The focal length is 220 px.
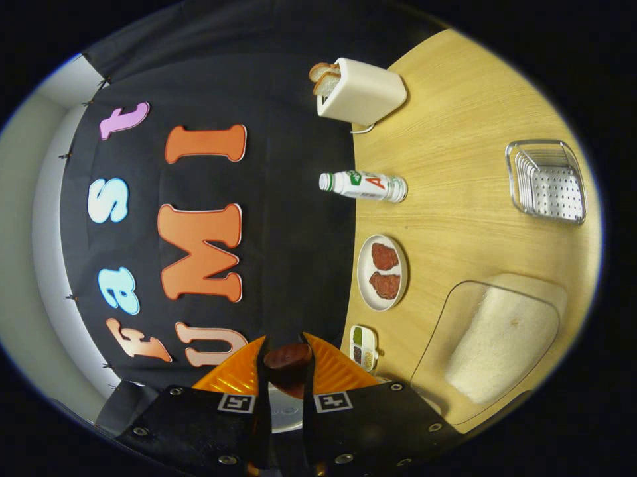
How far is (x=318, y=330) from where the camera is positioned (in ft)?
2.717

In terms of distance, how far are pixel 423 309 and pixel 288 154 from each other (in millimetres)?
644

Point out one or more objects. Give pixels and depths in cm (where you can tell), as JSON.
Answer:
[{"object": "small divided dish", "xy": [363, 346], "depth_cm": 54.3}, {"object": "wire rack", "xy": [546, 180]}, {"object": "desk", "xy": [453, 165], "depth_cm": 27.4}, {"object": "wooden spoon", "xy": [288, 358], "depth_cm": 8.9}]

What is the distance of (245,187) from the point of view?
25.41 inches

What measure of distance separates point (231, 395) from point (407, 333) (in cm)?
44.5

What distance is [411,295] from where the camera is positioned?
406 mm

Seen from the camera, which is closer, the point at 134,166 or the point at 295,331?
the point at 134,166

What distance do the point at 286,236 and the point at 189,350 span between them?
0.707 meters

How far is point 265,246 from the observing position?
69.5cm

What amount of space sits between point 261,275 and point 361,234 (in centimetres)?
36.7

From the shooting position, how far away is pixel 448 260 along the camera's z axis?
311 millimetres

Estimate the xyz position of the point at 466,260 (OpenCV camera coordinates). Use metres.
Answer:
(0.231, 0.035, 0.269)

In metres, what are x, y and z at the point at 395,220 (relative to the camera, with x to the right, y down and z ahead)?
(0.176, -0.046, 0.460)

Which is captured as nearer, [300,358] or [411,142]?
[300,358]

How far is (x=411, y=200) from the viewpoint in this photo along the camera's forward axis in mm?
399

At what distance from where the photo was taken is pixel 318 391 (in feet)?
0.218

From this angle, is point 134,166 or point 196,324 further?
point 196,324

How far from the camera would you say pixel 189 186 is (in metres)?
0.590
